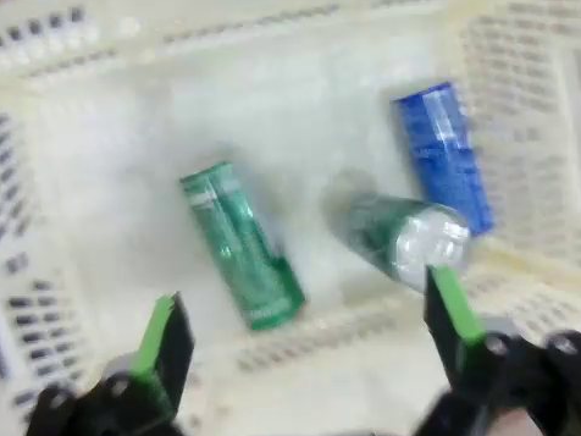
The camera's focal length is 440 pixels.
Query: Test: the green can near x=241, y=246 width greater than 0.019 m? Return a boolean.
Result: true
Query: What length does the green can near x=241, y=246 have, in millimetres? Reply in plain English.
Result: The maximum extent of the green can near x=241, y=246 is roughly 129 mm.
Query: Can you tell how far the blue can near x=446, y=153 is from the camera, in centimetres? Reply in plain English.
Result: From where the picture was taken, the blue can near x=446, y=153 is about 32.5 cm away.
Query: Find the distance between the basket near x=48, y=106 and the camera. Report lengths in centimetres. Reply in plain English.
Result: The distance between the lens and the basket near x=48, y=106 is 30.6 cm.
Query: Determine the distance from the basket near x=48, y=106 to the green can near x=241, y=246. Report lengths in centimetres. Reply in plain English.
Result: From the basket near x=48, y=106 to the green can near x=241, y=246 it is 18.3 cm.
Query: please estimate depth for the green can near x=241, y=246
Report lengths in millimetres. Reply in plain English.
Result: The camera sees the green can near x=241, y=246 at a depth of 309 mm.
